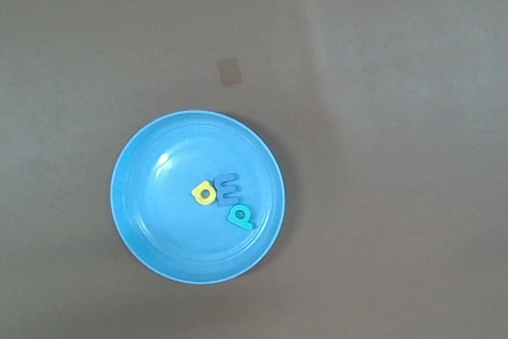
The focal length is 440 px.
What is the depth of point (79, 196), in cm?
52.4
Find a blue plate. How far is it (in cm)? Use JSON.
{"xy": [180, 233], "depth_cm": 52.5}
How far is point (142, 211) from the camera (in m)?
0.518
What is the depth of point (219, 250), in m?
0.527
